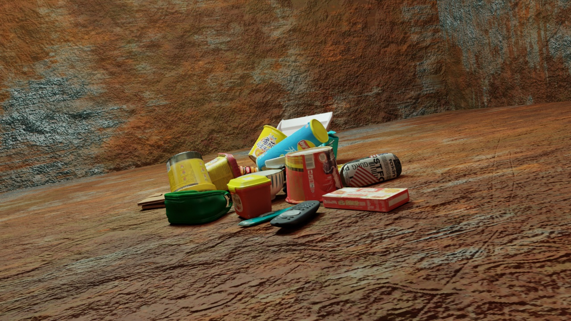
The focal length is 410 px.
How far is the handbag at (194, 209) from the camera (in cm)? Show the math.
Edge pixels: (164, 205), (232, 205)
True span parallel to the image plane ≈ 15.0 cm
Span in the image = 232 - 164 = 68 px
Distance from the camera = focal length × true span / span in the image = 410 × 15.0 / 68 = 90.4 cm
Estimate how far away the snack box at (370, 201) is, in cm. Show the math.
Edge pixels: (322, 199), (409, 199)
True span parallel to the image plane ≈ 16.6 cm
Span in the image = 409 - 322 = 87 px
Distance from the camera = focal length × true span / span in the image = 410 × 16.6 / 87 = 78.2 cm
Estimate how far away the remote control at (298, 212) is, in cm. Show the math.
Edge pixels: (273, 225), (320, 202)
True span parallel to the image plane ≈ 9.4 cm
Span in the image = √((320 - 273)² + (225 - 202)²) = 52 px
Distance from the camera = focal length × true span / span in the image = 410 × 9.4 / 52 = 74.1 cm
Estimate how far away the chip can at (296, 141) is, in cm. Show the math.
Edge pixels: (255, 162), (326, 130)
True span parallel to the image plane ≈ 21.3 cm
Span in the image = √((326 - 255)² + (162 - 130)²) = 78 px
Distance from the camera = focal length × true span / span in the image = 410 × 21.3 / 78 = 112.0 cm
